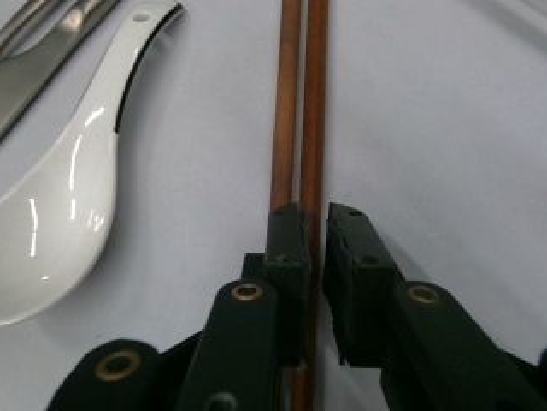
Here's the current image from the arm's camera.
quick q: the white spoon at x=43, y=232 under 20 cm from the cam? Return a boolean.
true

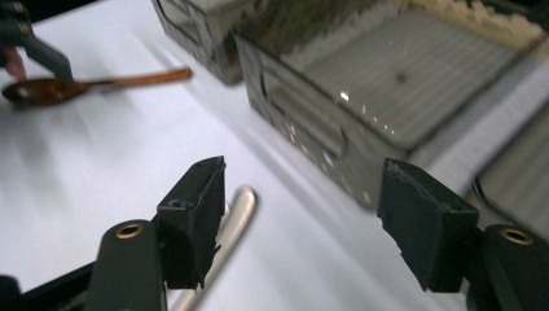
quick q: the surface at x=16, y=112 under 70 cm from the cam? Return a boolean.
true

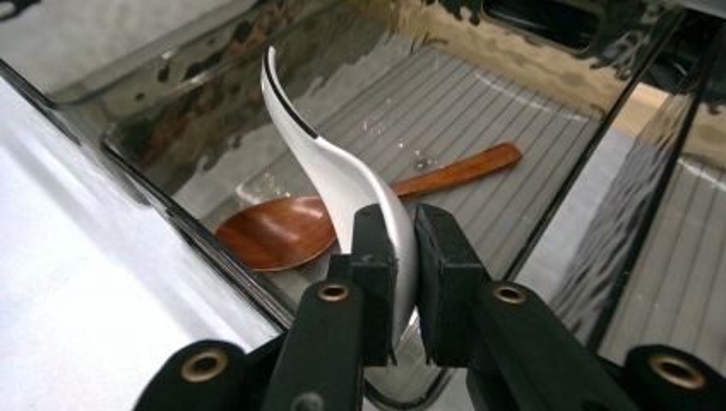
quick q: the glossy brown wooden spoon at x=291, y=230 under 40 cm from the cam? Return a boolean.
true

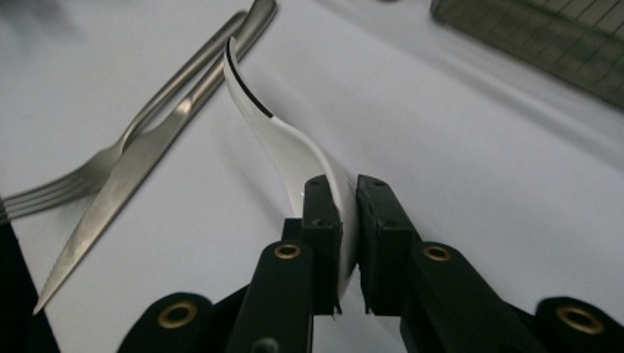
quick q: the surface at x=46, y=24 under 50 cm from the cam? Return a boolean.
true

